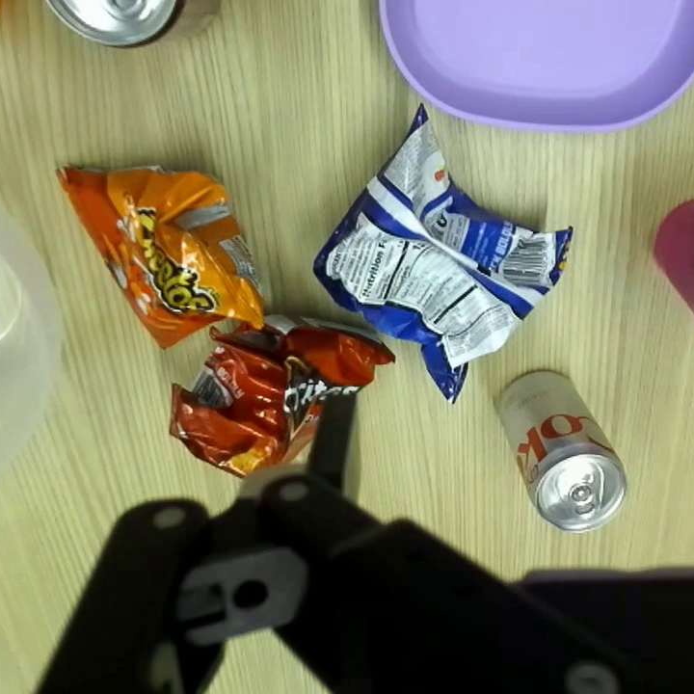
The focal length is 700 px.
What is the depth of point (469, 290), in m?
0.40
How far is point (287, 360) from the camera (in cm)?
38.7
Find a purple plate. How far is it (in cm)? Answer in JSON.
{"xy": [574, 66], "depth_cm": 40.1}
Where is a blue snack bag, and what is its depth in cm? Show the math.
Position in the image: (433, 266)
Opposite edges: (363, 193), (520, 322)
Apparent span = √((520 - 363)² + (322 - 193)²) = 203 px
Actual span ≈ 11.3 cm
Distance = focal length · actual span / apparent span = 700 · 11.3 / 203 = 39.0 cm
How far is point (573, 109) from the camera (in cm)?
40.3
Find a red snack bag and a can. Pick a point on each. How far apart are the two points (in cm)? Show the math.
Red snack bag: pixel (244, 417), depth ≈ 41.4 cm
Can: pixel (570, 466), depth ≈ 39.5 cm
Difference in the image plane ≈ 18.9 cm
Depth difference = 41.4 - 39.5 = 1.9 cm
Distance = √(difference in the image plane² + depth difference²) = √(18.9² + 1.9²) = 19.0 cm
